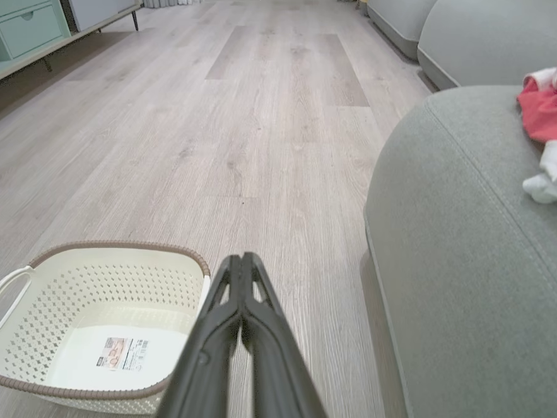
1. How far apart, point to point, are pixel <445, 100> and pixel <221, 35>? [m]
2.221m
2. Could you work out the distance between pixel <187, 238> and pixel <291, 115>? [m]
0.720m
3. i need the depth for pixel <445, 100>
[m]
0.456m
4. From the camera's viewpoint, is pixel <426, 90> closer in than pixel <410, 240>?
no
